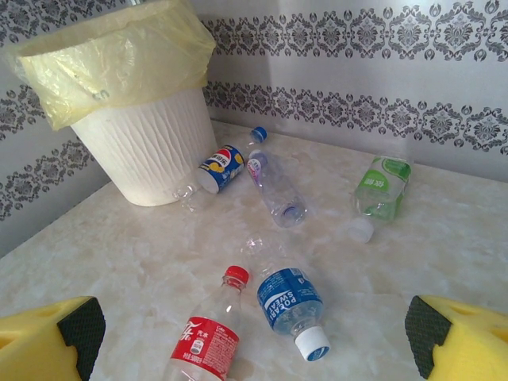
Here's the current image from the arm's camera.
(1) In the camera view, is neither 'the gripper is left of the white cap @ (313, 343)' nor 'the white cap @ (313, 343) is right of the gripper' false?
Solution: yes
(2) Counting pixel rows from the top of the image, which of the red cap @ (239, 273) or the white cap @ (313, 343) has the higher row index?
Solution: the white cap
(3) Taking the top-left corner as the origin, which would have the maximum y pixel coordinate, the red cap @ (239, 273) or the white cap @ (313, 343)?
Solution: the white cap
